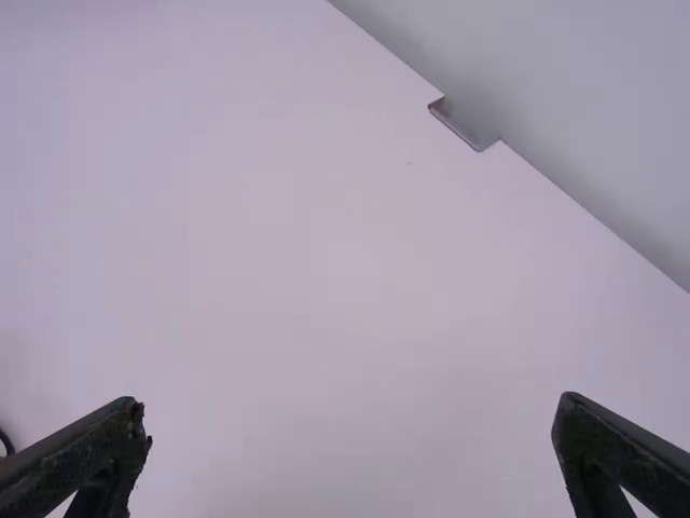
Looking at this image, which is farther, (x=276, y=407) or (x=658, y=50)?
(x=658, y=50)

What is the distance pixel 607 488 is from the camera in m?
0.08

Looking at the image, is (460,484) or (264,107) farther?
(264,107)

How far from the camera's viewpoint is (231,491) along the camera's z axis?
0.683ft

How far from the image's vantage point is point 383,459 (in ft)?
0.74

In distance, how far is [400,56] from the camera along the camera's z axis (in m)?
0.43

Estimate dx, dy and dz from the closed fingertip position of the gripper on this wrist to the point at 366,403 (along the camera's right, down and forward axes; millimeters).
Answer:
(10, 44, 145)

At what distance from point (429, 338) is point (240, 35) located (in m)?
0.32

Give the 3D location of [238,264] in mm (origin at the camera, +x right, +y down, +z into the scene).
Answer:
(-69, 1, 270)

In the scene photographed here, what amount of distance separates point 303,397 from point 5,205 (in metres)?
0.22

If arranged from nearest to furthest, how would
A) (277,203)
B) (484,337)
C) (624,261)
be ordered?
(484,337)
(277,203)
(624,261)

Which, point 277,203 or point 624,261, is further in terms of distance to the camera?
point 624,261

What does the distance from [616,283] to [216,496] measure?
302 millimetres

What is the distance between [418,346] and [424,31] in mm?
308

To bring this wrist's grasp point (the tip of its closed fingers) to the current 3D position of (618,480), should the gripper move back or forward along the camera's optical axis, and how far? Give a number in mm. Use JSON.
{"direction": "back", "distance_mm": 23}

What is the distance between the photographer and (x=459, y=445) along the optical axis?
0.24 metres

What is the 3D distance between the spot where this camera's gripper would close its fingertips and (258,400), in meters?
0.15

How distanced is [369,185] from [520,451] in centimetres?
20.3

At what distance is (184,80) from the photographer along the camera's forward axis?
1.128ft

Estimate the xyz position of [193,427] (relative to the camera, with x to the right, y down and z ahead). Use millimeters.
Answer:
(-80, 85, 219)

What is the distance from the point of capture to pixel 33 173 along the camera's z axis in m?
0.28

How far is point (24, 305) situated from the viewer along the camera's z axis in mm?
236

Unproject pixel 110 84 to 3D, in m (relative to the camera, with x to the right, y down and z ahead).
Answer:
(-0.185, -0.141, 0.328)

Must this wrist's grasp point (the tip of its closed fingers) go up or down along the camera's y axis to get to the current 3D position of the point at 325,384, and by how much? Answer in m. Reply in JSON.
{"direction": "down", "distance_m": 0.034}

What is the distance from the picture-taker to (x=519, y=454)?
0.24 metres

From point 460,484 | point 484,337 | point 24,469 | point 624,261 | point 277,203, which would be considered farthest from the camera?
point 624,261

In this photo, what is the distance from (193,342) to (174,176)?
0.406 ft
